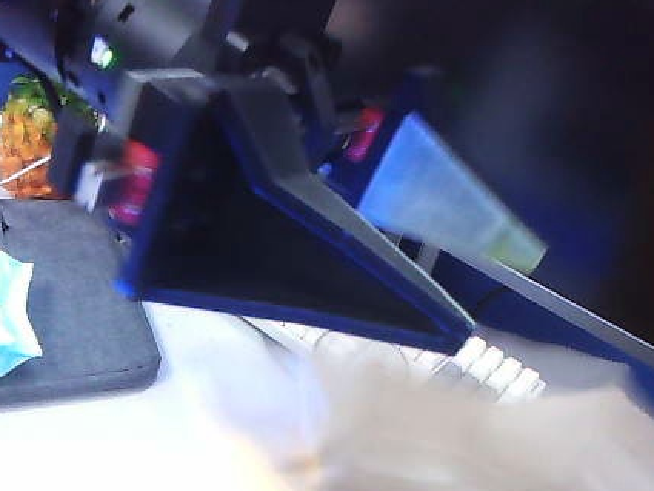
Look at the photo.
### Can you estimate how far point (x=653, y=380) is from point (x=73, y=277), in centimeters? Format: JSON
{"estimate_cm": 54.2}

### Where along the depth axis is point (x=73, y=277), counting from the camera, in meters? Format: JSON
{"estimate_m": 0.652}

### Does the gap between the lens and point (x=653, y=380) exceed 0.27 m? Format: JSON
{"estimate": true}

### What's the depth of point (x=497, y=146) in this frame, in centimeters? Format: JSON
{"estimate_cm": 52.9}

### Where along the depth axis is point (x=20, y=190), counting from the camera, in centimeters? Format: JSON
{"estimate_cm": 75.0}

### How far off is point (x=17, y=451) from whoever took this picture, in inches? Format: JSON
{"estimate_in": 19.8}

